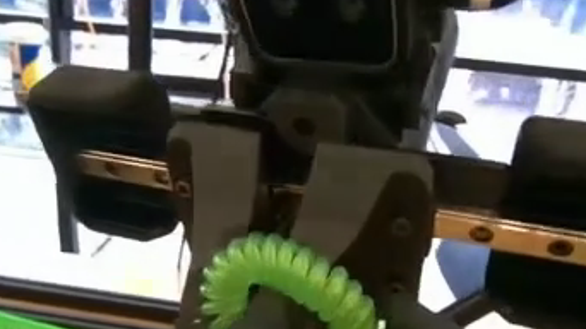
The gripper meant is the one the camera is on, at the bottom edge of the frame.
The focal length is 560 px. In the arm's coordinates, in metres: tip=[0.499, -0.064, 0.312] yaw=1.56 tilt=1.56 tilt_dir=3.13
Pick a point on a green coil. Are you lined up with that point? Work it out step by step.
Green coil: at (266, 261)
Spot straight below the gripper: (332, 319)
Offset right in the image ≈ -0.014 m
Offset up in the image ≈ 0.002 m
Image right, in the arm's axes = (cos(yaw), sin(yaw)) = (cos(1.56), sin(1.56)) = (0.011, 1.000)
Image up, in the arm's axes = (-sin(yaw), cos(yaw)) = (-1.000, 0.011)
Move = offset right · image right + offset up · image up = -0.014 · (0.011, 1.000) + 0.002 · (-1.000, 0.011) = (-0.002, -0.014) m
Target = tip + move = (0.499, -0.064) + (-0.002, -0.014) = (0.497, -0.078) m
Length of the move = √((-0.002)² + (-0.014)²) = 0.014 m
Lined up (within 0.02 m)? 0.014 < 0.02, so yes
